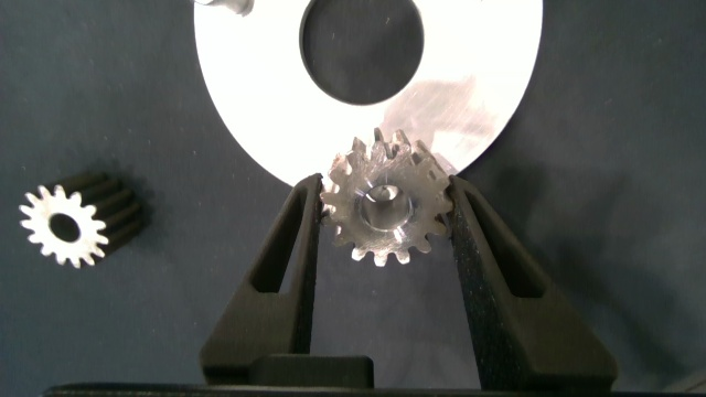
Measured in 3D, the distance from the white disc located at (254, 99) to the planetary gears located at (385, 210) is 8.0cm.
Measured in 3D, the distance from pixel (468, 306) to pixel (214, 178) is 13.1cm.
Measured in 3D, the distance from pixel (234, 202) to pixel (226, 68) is 6.3cm.
